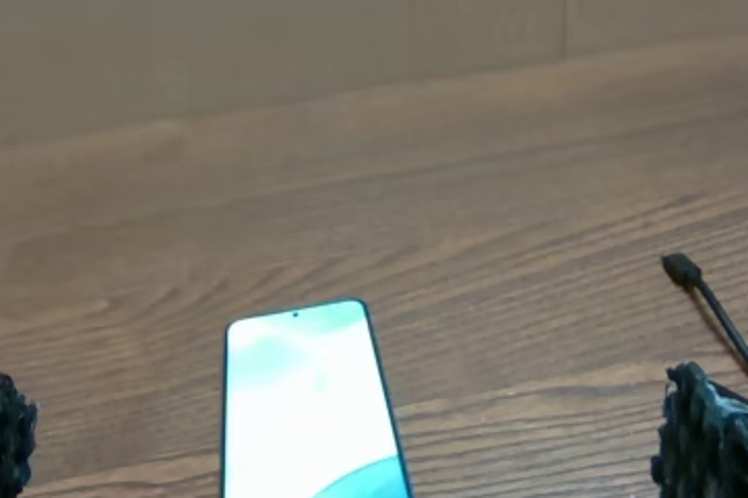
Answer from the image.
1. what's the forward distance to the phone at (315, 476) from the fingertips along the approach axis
118 mm
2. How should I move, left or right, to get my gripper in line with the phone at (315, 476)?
left
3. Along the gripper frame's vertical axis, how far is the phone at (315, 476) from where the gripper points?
158 mm down
